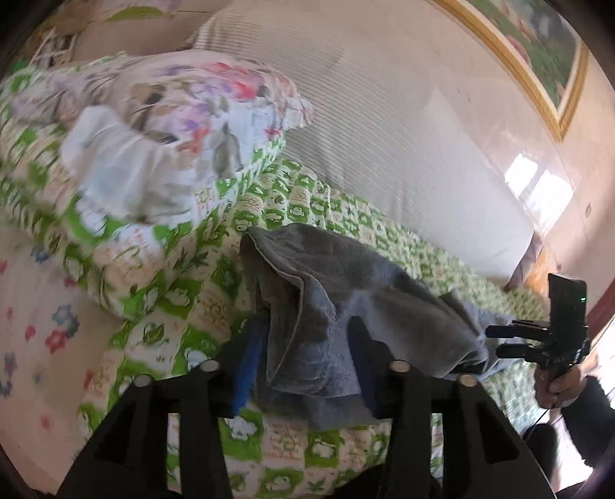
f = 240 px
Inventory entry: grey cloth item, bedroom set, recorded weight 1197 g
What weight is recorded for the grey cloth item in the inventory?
The recorded weight is 1197 g.
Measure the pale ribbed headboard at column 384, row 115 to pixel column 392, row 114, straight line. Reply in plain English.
Somewhere around 2.0 cm.
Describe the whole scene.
A bed with a green and white patterned sheet has a crumpled grey cloth lying on it and a floral pillow to the left. Behind it is a large pale ribbed surface, with part of a gold-framed picture on the wall above. Black gripper fingers reach in from the bottom, and a person's hand holds another black device on the right.
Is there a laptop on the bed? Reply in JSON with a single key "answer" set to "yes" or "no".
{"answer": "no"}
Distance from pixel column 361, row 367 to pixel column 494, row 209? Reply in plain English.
81.5 cm or so.
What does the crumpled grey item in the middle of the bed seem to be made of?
Soft woven or knitted fabric
